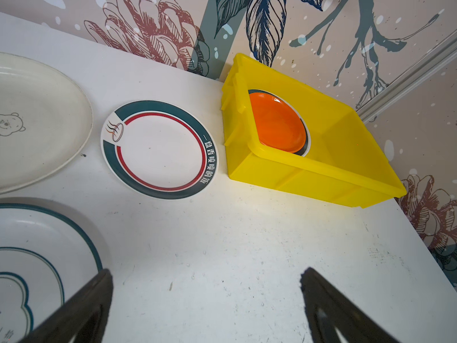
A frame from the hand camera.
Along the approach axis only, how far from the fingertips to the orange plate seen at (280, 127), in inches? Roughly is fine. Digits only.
13
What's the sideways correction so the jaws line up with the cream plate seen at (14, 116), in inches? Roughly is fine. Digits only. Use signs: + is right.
-10
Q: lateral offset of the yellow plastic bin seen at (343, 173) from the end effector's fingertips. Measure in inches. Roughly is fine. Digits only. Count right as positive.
9
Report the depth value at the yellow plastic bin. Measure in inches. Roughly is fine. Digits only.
12
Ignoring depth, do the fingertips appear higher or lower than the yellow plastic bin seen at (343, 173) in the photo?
lower
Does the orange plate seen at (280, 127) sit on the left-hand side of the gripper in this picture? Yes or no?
no
